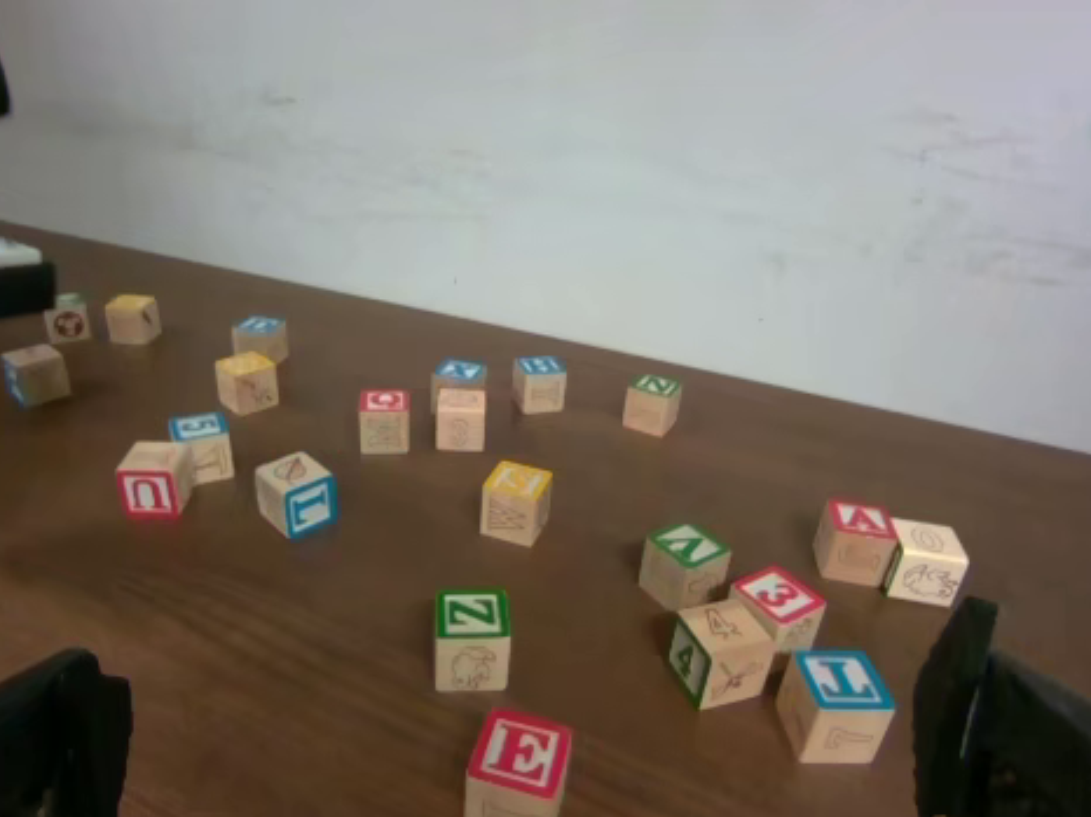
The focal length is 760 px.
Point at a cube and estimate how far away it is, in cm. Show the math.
Pixel: (836, 710)
Opposite edges: (778, 706), (893, 706)
Apparent span = 893 - 778 = 115 px
Physical span ≈ 4.2 cm
Depth = focal length · physical span / apparent span = 760 · 4.2 / 115 = 27.8 cm
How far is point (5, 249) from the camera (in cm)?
32.8
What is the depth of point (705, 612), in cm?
32.3
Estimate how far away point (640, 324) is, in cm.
63.5
